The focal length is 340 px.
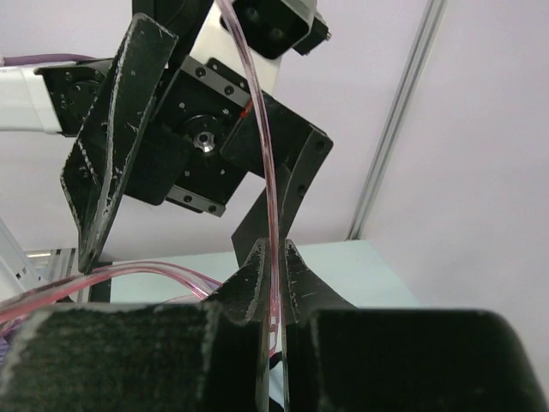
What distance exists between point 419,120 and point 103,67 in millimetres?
715

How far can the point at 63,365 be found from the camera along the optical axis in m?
0.031

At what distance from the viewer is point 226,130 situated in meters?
0.231

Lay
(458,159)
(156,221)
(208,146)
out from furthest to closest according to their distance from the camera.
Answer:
(156,221)
(458,159)
(208,146)

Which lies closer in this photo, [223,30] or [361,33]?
[223,30]

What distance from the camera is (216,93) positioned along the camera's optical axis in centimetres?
21.8

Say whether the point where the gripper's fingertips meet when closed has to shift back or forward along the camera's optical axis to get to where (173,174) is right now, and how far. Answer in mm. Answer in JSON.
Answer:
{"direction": "forward", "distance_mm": 70}

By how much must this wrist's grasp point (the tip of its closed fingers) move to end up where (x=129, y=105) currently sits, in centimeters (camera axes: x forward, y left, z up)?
(1.8, 7.3, 6.8)

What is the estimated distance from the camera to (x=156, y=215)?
0.803 metres

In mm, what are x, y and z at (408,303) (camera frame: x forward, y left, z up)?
(812, -317, -232)

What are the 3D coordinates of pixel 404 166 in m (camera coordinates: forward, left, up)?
(0.851, -0.321, 0.104)

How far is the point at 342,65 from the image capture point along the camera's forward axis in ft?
2.461

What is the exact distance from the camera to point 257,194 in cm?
85.8

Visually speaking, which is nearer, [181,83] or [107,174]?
[107,174]

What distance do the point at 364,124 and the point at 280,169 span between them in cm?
68.3

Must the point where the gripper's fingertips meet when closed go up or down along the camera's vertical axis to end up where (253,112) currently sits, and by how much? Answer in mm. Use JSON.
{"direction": "up", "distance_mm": 79}

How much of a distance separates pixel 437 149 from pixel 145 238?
28.41 inches

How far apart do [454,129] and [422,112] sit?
3.99 inches

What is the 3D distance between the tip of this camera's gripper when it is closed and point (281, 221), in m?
0.071

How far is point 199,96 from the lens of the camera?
8.50 inches

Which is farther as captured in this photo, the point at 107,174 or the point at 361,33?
the point at 361,33

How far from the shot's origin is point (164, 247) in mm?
858

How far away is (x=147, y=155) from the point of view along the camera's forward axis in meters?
0.210

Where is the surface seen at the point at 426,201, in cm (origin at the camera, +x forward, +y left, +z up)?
(78.9, -35.0, 1.6)

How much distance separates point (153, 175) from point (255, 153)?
6.8cm

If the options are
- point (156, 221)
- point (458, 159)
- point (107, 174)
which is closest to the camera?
point (107, 174)
